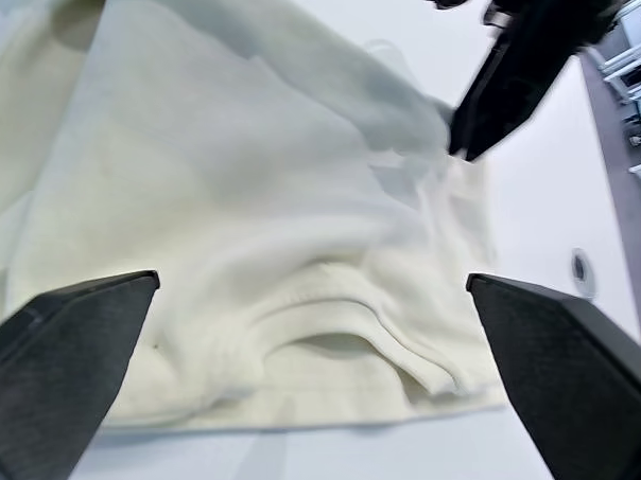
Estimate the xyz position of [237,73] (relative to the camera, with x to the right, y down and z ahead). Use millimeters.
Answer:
(-43, -86, 172)

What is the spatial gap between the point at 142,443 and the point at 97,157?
108mm

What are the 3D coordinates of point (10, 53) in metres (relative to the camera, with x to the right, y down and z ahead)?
(-0.121, -0.073, 0.125)

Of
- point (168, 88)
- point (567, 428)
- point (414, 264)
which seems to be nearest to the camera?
point (567, 428)

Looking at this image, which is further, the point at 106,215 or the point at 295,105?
the point at 295,105

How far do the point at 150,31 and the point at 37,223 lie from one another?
0.327ft

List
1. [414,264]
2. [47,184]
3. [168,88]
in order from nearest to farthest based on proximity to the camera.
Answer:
[47,184] < [168,88] < [414,264]

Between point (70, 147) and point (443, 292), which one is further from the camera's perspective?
point (443, 292)

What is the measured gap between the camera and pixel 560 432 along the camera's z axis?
0.197ft

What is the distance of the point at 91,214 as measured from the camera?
0.390ft

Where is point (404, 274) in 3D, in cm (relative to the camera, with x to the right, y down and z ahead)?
(5.4, 2.3, 20.6)

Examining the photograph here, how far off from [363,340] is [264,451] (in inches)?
2.87

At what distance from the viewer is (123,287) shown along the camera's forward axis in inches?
3.11

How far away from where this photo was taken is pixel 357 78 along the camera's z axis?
0.700 feet

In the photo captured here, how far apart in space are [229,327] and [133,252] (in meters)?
0.049

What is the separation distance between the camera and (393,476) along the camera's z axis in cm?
16.2

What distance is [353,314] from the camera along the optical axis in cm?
17.6

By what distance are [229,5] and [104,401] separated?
190 mm

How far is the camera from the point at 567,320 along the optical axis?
61 millimetres

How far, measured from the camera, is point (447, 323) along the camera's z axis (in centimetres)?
21.5

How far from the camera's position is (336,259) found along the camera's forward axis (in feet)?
0.590

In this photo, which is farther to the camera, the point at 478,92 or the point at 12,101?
the point at 478,92

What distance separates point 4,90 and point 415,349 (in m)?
0.228
